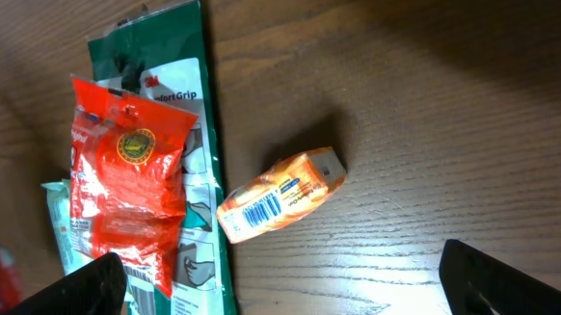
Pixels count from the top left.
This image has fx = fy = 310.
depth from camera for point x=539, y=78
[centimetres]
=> 16.3
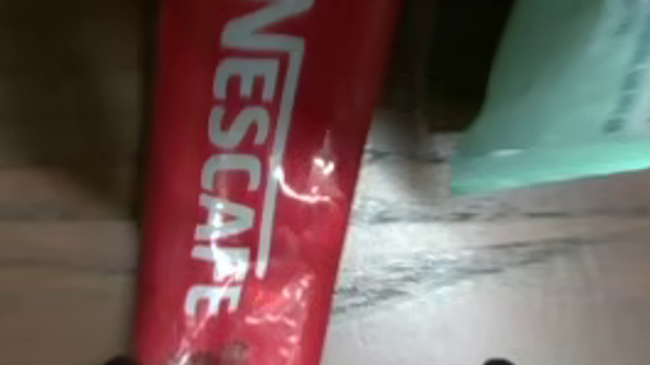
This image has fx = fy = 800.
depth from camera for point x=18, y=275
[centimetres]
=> 11.7
